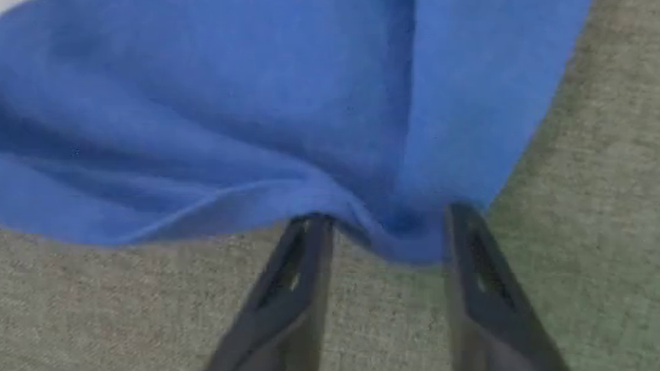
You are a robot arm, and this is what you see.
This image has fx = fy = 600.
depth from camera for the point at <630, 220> around 10.8 cm
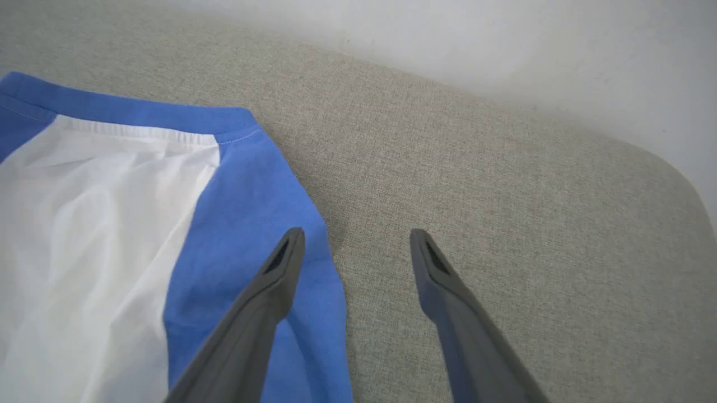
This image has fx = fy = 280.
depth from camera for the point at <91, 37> around 25.1 cm
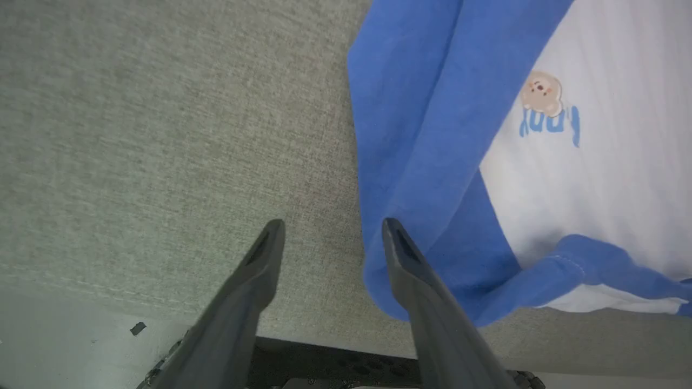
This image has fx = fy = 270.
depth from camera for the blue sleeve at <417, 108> around 11.3 cm
